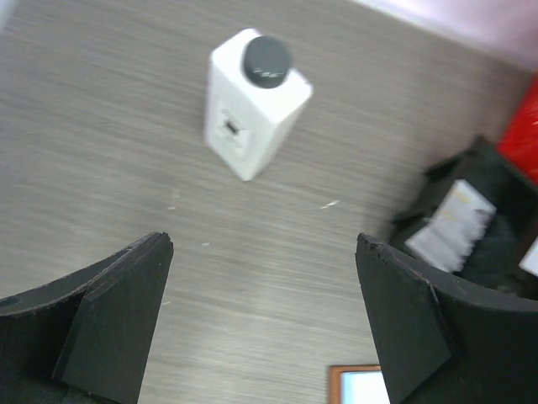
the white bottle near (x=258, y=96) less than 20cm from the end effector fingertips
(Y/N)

Y

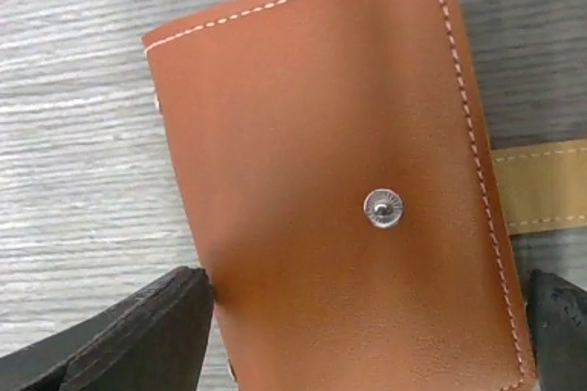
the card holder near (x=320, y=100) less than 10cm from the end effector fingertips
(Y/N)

Y

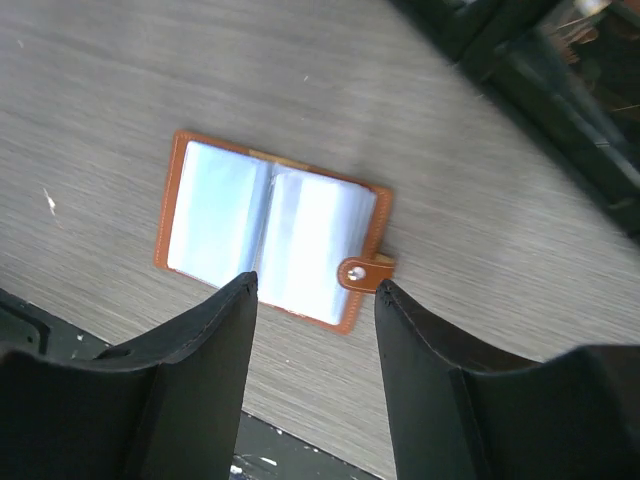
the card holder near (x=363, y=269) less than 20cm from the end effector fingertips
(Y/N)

Y

